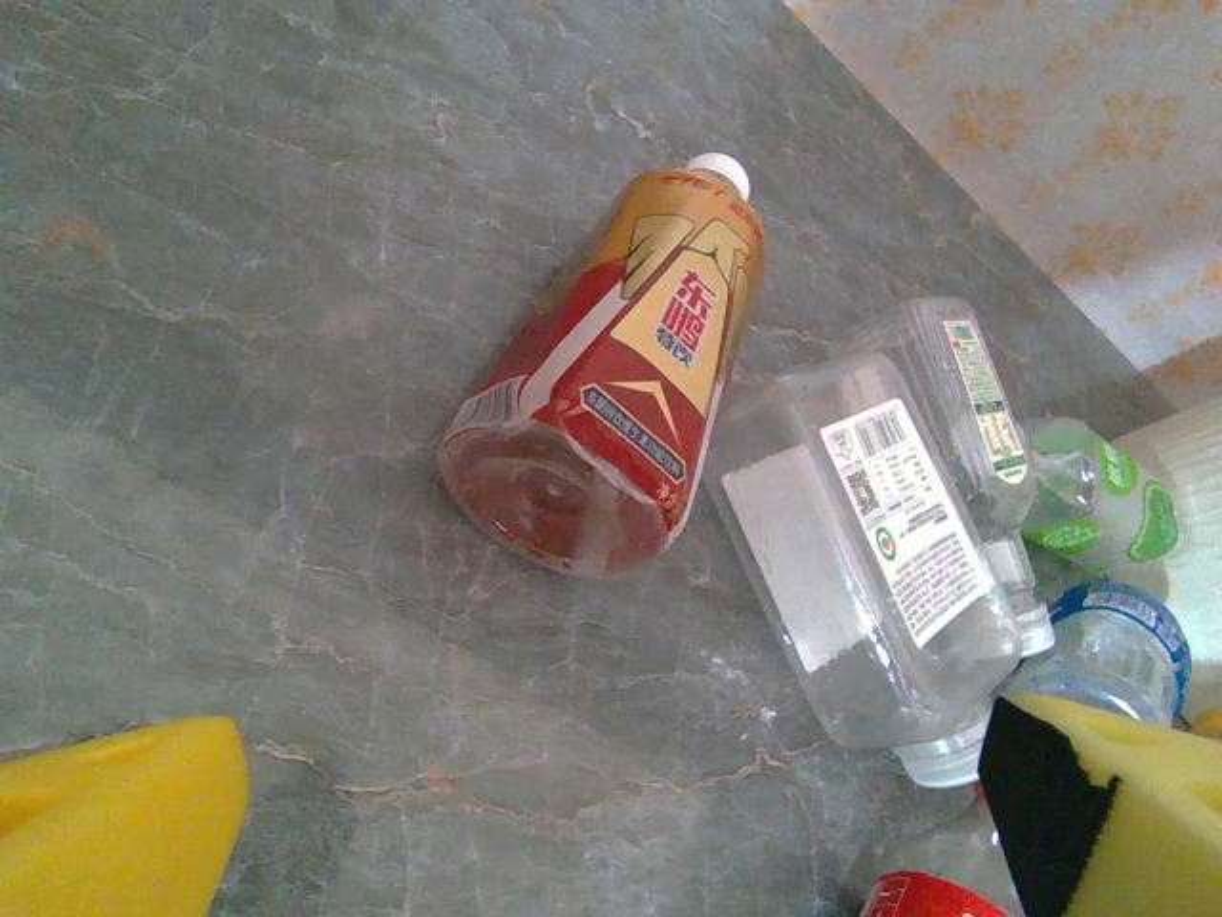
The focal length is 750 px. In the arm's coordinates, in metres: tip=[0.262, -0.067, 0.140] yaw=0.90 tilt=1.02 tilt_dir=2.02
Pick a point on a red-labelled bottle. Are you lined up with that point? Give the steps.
Red-labelled bottle: pixel (621, 383)
Going straight down, the gripper lands at: (322, 770)
Error right in the image ~ 0.047 m
Error up in the image ~ 0.096 m
Image right, in the arm's axes = (cos(yaw), sin(yaw)) = (cos(0.90), sin(0.90)) = (0.622, 0.783)
Image up, in the arm's axes = (-sin(yaw), cos(yaw)) = (-0.783, 0.622)
Move = error right * image right + error up * image up = 0.047 * (0.622, 0.783) + 0.096 * (-0.783, 0.622) = (-0.046, 0.097) m
Target = tip + move = (0.262, -0.067) + (-0.046, 0.097) = (0.216, 0.030) m
Length of the move = sqrt((-0.046)**2 + 0.097**2) = 0.107 m
Lined up (within 0.02 m)? 0.107 >= 0.02, so no
